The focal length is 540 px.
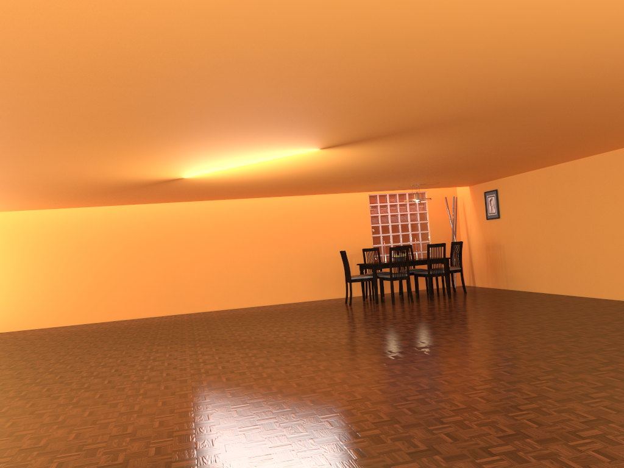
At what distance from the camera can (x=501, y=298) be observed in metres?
7.30

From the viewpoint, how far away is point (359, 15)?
6.52 feet

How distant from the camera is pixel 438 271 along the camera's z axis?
7.77 meters

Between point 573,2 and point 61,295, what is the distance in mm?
7876

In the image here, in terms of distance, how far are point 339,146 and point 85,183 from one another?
2.74 m

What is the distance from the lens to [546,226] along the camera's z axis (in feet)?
24.2

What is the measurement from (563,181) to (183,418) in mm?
5885

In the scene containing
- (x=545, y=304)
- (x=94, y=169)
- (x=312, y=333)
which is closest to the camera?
(x=94, y=169)

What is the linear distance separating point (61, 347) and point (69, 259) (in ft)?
8.23

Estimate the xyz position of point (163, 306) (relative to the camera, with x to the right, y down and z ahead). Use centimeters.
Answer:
(-231, 113, 839)

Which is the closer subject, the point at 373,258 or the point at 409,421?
the point at 409,421

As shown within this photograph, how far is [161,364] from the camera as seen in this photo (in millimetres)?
4549

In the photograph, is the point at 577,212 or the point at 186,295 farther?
the point at 186,295

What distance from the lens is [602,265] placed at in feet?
21.1

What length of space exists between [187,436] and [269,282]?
242 inches

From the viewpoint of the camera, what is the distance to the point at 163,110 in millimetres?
3050

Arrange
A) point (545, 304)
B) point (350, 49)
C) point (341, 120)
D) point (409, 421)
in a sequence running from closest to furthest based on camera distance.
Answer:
point (350, 49)
point (409, 421)
point (341, 120)
point (545, 304)

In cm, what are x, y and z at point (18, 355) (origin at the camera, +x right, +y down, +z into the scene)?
(-304, 126, 560)

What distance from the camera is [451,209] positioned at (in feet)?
31.6

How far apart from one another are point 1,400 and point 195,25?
3100mm

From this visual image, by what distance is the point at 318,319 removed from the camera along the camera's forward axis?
664cm

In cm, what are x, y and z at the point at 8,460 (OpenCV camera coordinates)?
(-141, 105, 252)

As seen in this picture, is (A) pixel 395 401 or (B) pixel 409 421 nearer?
(B) pixel 409 421
